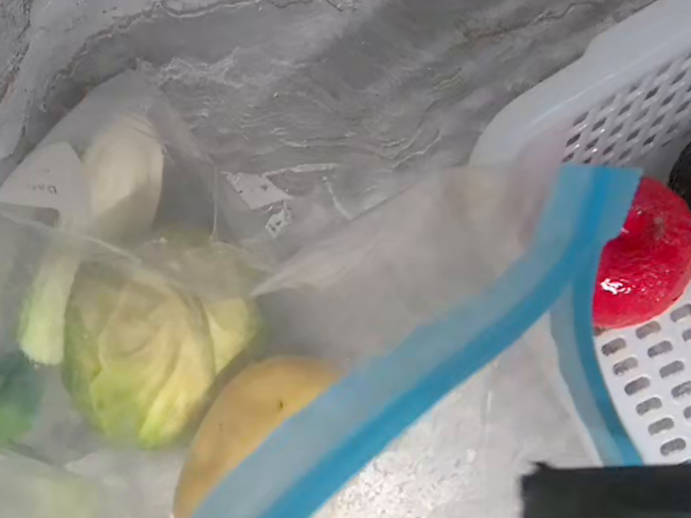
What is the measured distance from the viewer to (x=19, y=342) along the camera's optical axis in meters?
0.34

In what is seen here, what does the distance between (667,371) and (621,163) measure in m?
0.09

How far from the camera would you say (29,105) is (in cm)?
37.5

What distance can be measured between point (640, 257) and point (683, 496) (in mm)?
170

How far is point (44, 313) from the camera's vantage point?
338 mm

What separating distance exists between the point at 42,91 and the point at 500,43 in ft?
0.83

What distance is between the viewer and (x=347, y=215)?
364 millimetres

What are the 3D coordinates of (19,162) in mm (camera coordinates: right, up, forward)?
(-195, 55, 369)

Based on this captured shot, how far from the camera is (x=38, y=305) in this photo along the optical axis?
1.119 ft

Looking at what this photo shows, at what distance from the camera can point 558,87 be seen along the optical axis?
262 millimetres

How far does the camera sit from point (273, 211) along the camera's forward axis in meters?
0.36

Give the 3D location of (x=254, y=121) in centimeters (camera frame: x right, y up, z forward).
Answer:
(-5.3, 7.0, 37.3)

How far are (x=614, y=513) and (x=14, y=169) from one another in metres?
0.35

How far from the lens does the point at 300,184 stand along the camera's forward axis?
36.7cm

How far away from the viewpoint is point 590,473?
0.15m

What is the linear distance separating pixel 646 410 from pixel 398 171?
0.512ft

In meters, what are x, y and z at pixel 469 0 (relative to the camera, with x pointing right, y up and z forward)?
(0.057, 0.123, 0.382)
